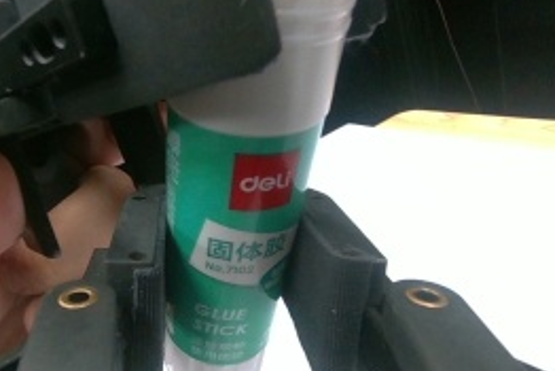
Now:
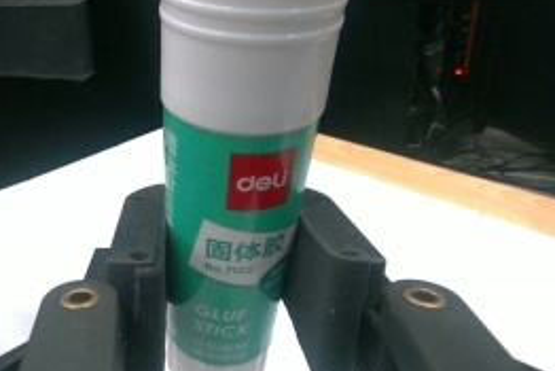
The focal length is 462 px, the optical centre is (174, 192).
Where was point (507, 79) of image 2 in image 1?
out of view
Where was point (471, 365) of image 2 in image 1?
on the gripper
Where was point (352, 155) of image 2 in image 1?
out of view
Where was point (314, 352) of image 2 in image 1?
on the gripper
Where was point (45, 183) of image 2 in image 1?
hidden
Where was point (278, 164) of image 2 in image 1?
on the gripper
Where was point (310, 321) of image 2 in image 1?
on the gripper
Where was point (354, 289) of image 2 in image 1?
on the gripper
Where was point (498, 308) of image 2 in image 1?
out of view
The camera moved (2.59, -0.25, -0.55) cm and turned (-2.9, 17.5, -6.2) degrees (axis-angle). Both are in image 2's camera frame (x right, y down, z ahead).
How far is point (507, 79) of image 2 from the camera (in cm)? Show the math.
Same point in image 1: out of view, so can't triangulate
Estimated depth ~ 166.6 cm
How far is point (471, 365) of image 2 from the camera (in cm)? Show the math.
Same point in image 1: it moves with the camera, so can't triangulate
Estimated depth ~ 5.3 cm
